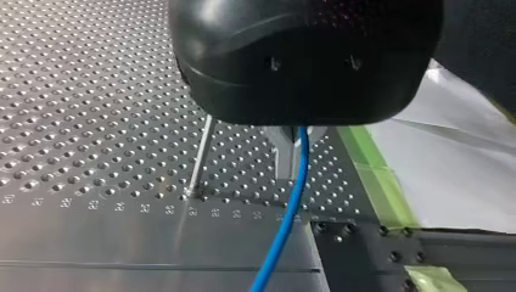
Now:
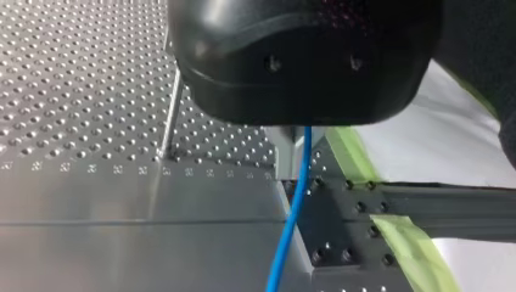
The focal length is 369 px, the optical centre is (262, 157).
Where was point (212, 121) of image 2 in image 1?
[242, 157]
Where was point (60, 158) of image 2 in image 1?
[89, 195]
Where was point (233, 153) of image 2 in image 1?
[261, 193]
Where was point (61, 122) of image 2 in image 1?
[92, 156]
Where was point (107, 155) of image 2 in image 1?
[136, 192]
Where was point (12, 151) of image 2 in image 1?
[44, 187]
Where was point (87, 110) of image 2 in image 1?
[118, 144]
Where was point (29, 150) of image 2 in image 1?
[60, 186]
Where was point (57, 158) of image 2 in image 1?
[86, 195]
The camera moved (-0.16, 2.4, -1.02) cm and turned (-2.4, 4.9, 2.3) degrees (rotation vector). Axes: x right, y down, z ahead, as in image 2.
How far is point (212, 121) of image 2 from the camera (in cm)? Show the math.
Match in image 1: (242, 157)
Lens distortion: small
With the camera's turn undone = (242, 157) rotated by (2.4, -4.9, -2.3) degrees = (210, 143)
Disparity in y = 143 - 121 = 22 px
Pixels from centre = 143 - 157 = -14 px
Depth = (focal length · move down - pixels from centre · move ahead) / disparity = (369 · 2.4 - (-14) · (-1.02)) / 22 = (885.6 - 14.28) / 22 = 871.32 / 22 = 39.6 cm
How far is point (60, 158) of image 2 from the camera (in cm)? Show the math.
Match in image 1: (89, 195)
Lens distortion: small
With the camera's turn undone = (89, 195) rotated by (2.4, -4.9, -2.3) degrees = (51, 189)
Disparity in y = 189 - 158 = 31 px
Pixels from centre = 189 - 157 = 32 px
Depth = (focal length · move down - pixels from centre · move ahead) / disparity = (369 · 2.4 - 32 · (-1.02)) / 31 = (885.6 - (-32.64)) / 31 = 918.24 / 31 = 29.6 cm
